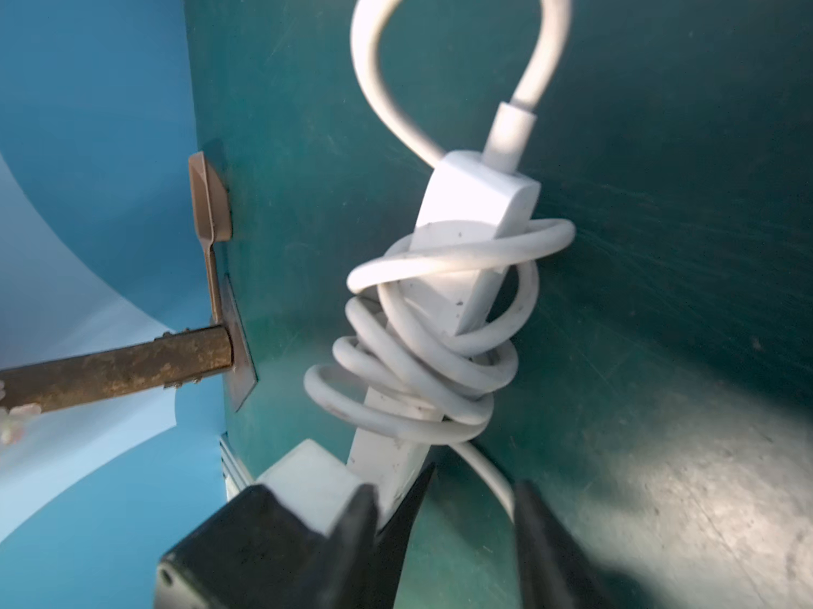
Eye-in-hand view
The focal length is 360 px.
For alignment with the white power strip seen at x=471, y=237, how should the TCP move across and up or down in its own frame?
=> 0.9 cm right; 5.8 cm up
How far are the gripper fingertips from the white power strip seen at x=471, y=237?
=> 7.0 cm
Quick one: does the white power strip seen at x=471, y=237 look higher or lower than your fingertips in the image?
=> higher
